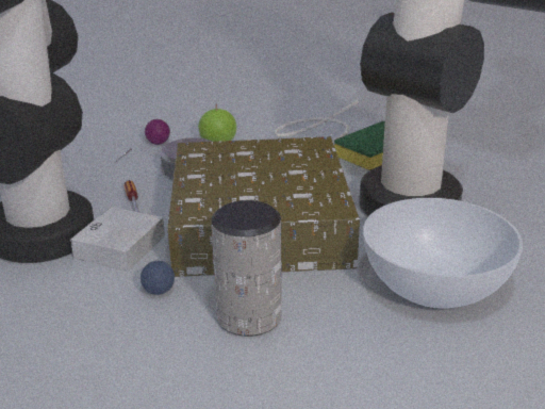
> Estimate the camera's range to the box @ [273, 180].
881 mm
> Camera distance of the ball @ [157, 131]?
1117 mm
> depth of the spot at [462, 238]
827 mm
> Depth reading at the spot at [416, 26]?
814 mm
